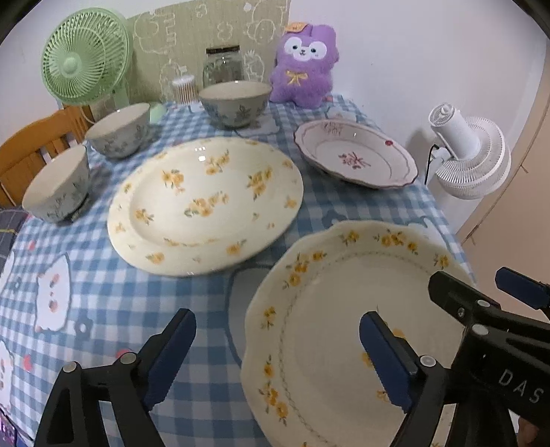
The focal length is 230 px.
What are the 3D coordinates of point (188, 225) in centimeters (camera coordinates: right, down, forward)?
(-8.6, 0.1, 21.9)

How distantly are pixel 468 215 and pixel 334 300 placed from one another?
129.9 centimetres

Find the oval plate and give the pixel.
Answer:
(206, 204)

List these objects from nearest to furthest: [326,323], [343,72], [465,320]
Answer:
[465,320]
[326,323]
[343,72]

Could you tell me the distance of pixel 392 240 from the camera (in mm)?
188

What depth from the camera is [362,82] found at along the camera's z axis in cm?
51.5

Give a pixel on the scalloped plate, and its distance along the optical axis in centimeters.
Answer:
(333, 324), 15.5 centimeters

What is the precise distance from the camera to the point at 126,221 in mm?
189

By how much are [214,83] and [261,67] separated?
0.145m

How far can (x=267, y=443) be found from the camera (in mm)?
103

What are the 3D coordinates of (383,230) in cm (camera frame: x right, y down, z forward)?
(9.7, 0.5, 18.8)

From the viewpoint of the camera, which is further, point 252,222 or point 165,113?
point 165,113

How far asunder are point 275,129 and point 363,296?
306 mm

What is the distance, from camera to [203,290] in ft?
0.595

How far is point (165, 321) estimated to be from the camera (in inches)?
6.32

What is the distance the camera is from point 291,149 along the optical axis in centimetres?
32.9

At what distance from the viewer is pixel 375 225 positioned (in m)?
0.188

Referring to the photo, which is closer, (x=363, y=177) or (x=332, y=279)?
(x=332, y=279)

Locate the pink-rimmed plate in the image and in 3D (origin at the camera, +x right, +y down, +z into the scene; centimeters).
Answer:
(356, 159), at (11.7, -9.4, 31.1)

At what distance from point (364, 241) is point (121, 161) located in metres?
0.389

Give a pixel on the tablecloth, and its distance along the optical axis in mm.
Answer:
[87,287], 173 mm
